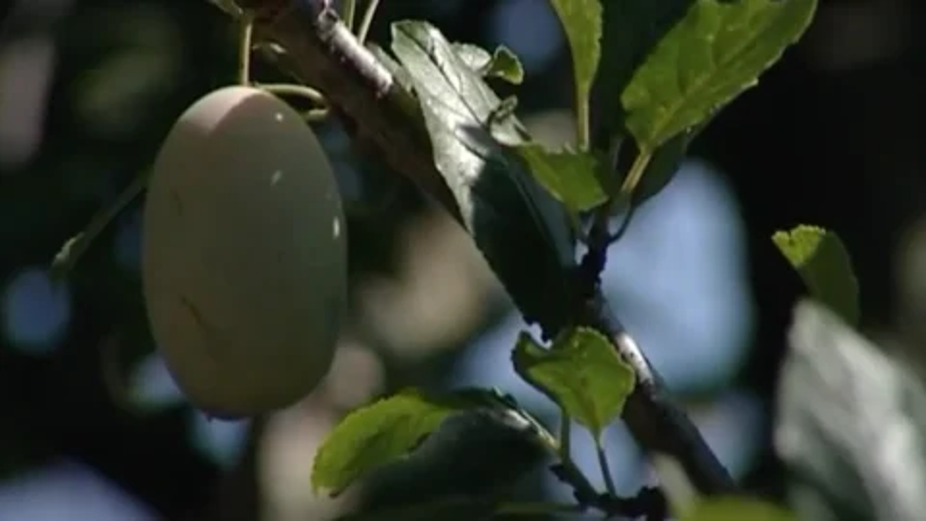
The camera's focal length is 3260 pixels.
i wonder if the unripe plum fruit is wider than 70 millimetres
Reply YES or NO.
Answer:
NO
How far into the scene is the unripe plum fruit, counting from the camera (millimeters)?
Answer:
501
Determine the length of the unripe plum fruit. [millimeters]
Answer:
51
